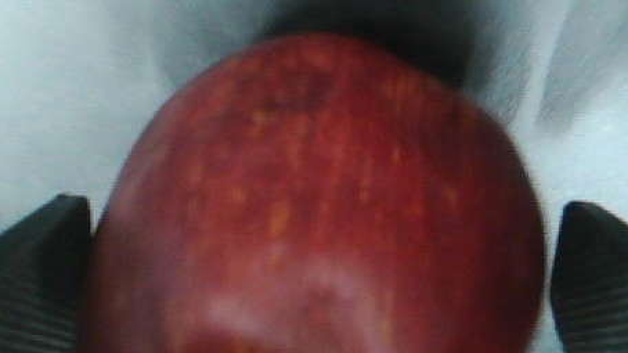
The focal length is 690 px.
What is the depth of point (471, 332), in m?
0.088
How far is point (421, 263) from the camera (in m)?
0.088
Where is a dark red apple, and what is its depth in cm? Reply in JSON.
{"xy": [320, 259], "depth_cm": 8.6}
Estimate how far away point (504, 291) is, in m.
0.094
